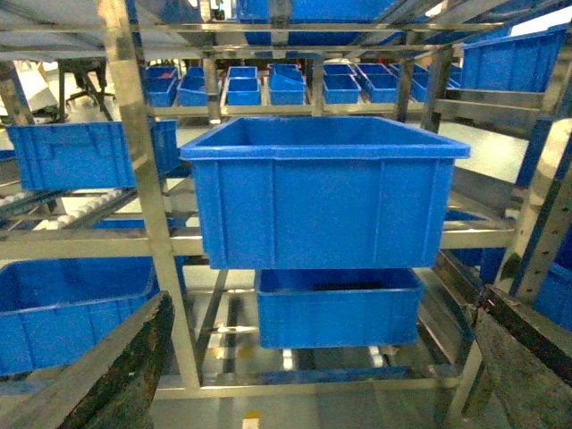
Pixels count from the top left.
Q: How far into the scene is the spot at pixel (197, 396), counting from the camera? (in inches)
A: I'd say 33.1 inches.
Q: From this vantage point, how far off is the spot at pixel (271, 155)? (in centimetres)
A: That's 41.6 centimetres.
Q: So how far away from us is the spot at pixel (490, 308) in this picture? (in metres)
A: The camera is 0.093 metres from the spot at pixel (490, 308).
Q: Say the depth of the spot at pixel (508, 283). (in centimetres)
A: It's about 72.5 centimetres away.
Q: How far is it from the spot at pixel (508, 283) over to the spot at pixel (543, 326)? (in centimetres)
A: Around 75.2 centimetres.
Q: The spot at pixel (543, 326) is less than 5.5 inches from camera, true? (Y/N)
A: Y
